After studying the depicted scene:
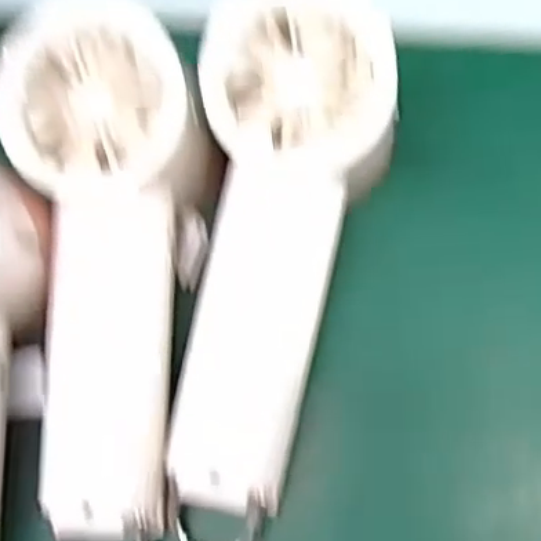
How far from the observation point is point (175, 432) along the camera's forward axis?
27.3 cm

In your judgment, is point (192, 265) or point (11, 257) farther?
point (192, 265)

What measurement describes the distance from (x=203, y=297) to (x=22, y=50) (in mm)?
98

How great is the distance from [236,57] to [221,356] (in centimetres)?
10.0

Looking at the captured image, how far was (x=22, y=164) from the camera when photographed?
0.27 metres

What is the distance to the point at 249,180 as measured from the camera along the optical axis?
0.889 feet

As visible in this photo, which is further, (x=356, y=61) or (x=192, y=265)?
(x=192, y=265)

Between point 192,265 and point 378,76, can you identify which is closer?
point 378,76

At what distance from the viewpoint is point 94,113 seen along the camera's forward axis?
269 millimetres

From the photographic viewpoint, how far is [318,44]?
265mm

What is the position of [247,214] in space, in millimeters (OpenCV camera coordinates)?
(-7, -19, 274)

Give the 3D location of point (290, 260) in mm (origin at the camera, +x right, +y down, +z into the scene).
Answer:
(7, -3, 272)

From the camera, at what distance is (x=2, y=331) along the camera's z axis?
0.28 metres

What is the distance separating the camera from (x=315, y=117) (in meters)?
0.26

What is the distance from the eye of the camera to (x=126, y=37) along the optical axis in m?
0.27

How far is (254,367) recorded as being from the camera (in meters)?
0.27

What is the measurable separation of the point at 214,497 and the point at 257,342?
0.05m

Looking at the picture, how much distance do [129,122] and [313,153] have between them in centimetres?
6.2

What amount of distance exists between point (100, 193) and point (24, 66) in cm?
4.6

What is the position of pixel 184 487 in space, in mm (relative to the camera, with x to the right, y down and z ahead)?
(-28, 73, 265)

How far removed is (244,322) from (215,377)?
0.02 metres
